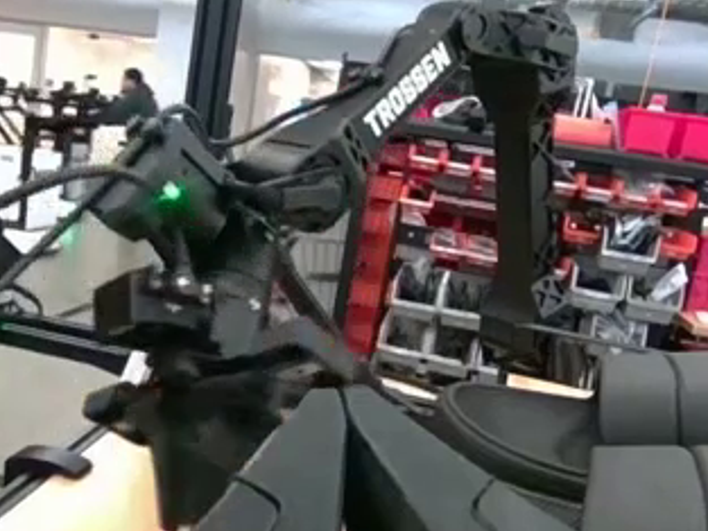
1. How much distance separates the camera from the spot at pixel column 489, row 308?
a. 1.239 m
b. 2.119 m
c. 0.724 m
c. 0.724 m
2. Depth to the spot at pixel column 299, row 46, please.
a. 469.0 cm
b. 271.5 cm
a. 469.0 cm
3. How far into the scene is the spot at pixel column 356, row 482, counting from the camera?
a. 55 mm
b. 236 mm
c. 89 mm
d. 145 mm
c. 89 mm
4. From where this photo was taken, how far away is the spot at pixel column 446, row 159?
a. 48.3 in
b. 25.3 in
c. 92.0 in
c. 92.0 in
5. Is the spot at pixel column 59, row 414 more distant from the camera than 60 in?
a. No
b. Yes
b. Yes
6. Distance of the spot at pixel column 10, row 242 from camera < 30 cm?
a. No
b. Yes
a. No
